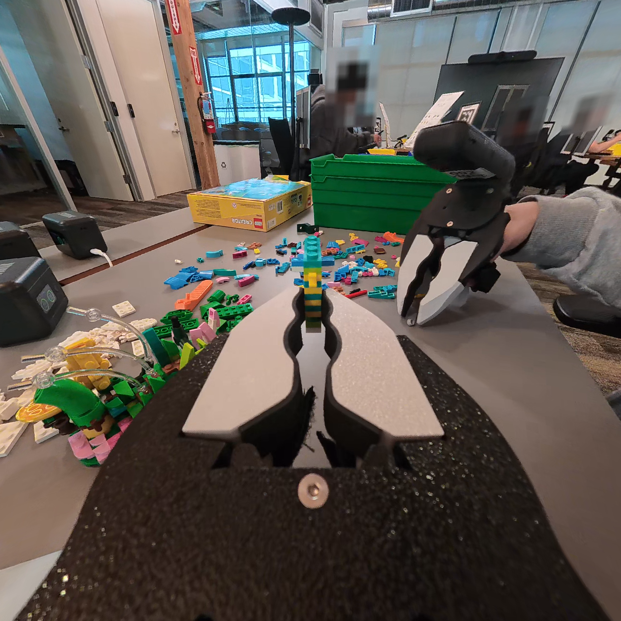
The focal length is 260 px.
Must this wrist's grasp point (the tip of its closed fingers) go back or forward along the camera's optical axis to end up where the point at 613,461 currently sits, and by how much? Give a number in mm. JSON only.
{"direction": "forward", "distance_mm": 20}

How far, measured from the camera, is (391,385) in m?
0.076

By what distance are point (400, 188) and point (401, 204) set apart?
0.031 meters

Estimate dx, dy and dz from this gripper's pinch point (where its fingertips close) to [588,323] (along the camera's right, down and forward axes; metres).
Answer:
(0.344, 0.026, 0.179)

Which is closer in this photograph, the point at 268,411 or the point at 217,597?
the point at 217,597

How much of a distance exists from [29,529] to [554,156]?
4.930 metres

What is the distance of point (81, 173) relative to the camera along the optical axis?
396.0 cm

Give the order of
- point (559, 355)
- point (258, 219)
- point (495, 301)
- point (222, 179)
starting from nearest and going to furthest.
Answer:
point (559, 355), point (495, 301), point (258, 219), point (222, 179)

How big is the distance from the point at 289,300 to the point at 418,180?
0.468 meters

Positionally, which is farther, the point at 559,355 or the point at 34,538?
the point at 559,355

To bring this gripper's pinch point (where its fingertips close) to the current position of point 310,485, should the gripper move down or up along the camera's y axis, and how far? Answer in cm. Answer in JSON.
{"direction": "down", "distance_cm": 4.4}

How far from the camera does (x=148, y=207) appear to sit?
361.5 cm

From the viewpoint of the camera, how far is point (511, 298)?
33.1 cm

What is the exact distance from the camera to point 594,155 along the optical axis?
2.922m

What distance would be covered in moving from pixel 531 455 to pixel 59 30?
5.306 metres

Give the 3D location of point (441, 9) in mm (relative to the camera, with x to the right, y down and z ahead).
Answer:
(2266, -5205, 4501)

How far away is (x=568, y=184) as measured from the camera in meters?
3.494

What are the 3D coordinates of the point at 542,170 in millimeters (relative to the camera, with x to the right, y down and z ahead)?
(3058, -1846, 3438)

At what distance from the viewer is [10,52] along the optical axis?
3184 mm

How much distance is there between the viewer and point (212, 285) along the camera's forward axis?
35.0cm

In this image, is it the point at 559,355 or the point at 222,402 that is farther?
the point at 559,355

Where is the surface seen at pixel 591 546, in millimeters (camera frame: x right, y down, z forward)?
(140, 117, 130)

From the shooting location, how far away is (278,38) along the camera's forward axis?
4961 millimetres

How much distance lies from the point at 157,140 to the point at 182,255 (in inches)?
191.91

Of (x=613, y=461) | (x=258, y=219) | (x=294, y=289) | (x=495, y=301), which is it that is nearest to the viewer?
(x=294, y=289)

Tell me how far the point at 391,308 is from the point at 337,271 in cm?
10.4

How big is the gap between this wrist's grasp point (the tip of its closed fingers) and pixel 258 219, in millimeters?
438
